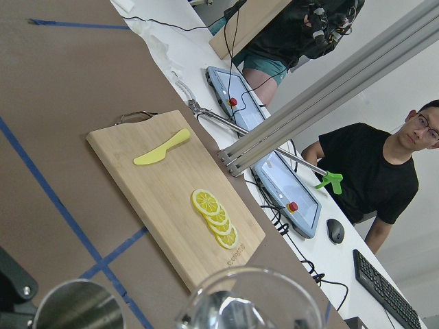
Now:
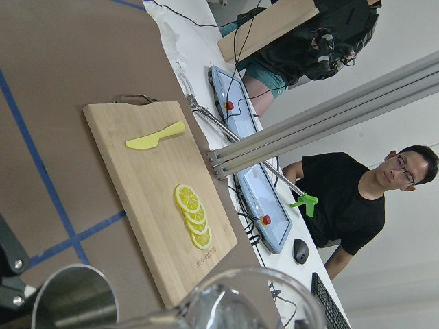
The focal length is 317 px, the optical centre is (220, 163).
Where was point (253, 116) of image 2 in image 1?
[259, 107]
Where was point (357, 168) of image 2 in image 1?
[377, 135]
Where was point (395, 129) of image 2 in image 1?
[410, 87]
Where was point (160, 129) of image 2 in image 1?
[166, 141]
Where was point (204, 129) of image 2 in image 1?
[212, 131]
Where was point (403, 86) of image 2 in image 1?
[399, 43]
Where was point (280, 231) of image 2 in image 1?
[310, 215]
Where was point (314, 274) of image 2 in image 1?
[354, 251]
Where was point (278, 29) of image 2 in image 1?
[265, 14]
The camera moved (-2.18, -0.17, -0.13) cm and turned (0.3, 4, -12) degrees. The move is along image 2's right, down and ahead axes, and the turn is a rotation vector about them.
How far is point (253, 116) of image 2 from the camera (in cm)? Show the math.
Same point in image 1: (259, 107)
Lens distortion: small
Without the rotation = (259, 107) rotated by (-0.3, -4, 12) degrees = (247, 116)
Disparity in x = 247 - 253 = -6 px, too small to triangulate
Estimated depth ≈ 125.6 cm
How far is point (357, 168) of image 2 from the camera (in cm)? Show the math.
Same point in image 1: (377, 135)
Lens distortion: small
Without the rotation = (377, 135) rotated by (-0.3, -4, 12) degrees = (353, 167)
Disparity in x = 353 - 357 = -4 px, too small to triangulate
Estimated depth ≈ 162.6 cm
